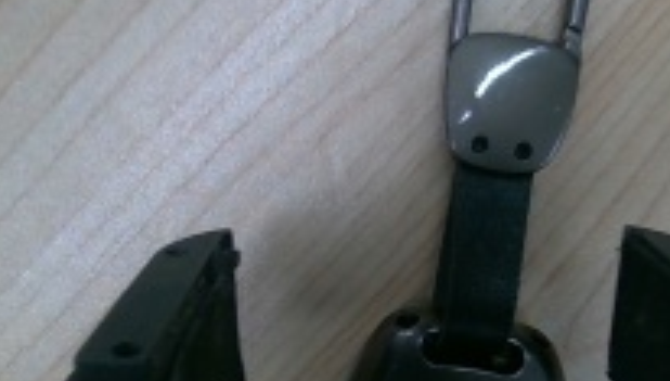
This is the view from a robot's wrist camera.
measured depth of the surface at (213, 210): 12.4cm
depth diff the surface at (505, 4) - the surface at (157, 258): 2.9cm
3D dist the surface at (658, 359) to the surface at (544, 310): 3.7cm
the surface at (544, 310) compared to the surface at (658, 359), nearer: The surface at (658, 359)
depth to the surface at (567, 105): 11.0cm
the surface at (278, 291) z-depth: 12.5cm
3D dist the surface at (567, 105) to the surface at (157, 258): 6.6cm
